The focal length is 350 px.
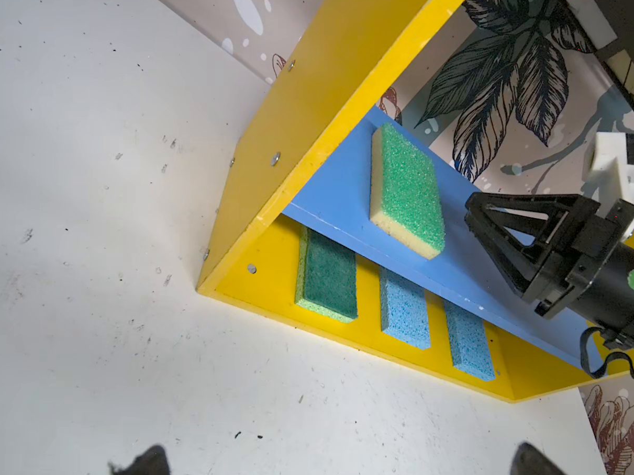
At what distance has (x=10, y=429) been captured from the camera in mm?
216

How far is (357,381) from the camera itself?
14.92 inches

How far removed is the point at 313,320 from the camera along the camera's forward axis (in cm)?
36.9

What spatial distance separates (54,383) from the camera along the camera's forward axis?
0.237m

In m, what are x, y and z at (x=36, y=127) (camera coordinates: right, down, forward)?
(-0.235, -0.086, 0.320)

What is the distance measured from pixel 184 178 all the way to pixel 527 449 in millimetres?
370

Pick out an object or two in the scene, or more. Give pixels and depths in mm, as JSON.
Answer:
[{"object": "dark green sponge", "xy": [328, 280], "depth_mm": 384}, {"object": "light blue sponge", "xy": [405, 310], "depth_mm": 446}]

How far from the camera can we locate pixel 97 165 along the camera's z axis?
13.14 inches

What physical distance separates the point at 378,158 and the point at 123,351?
0.252m

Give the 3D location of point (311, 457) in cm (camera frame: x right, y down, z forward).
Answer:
(-0.4, 18.6, 30.7)

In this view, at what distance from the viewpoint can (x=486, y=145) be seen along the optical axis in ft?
2.113

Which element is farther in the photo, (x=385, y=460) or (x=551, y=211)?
(x=385, y=460)

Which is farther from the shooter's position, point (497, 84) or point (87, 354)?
point (497, 84)

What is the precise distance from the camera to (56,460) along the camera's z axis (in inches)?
8.60

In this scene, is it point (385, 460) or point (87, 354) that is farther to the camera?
point (385, 460)

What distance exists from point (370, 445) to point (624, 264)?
0.878 ft

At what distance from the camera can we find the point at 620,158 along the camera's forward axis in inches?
10.18

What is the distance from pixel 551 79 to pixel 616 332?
1.553 ft
